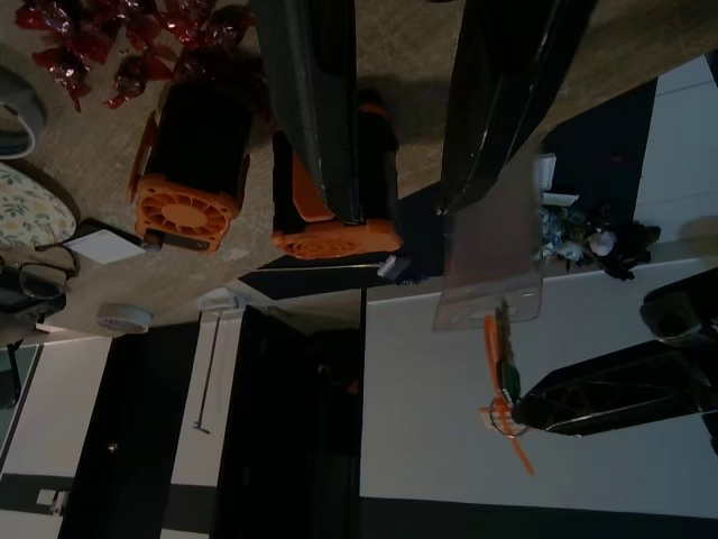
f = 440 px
how far apart the spot at (542, 87) and the spot at (695, 396)
Report lengths in cm. Digits only.
13.9
Compute the depth of the spot at (239, 184) in camera coordinates. Report lengths in cm. Digits only.
28.5
Using depth, how far is the spot at (512, 96) from the spot at (93, 135) in cm? Digits only.
36.7
What is the distance between the spot at (45, 313) and the spot at (519, 405), measured point to point in cm? Digits only.
71.3
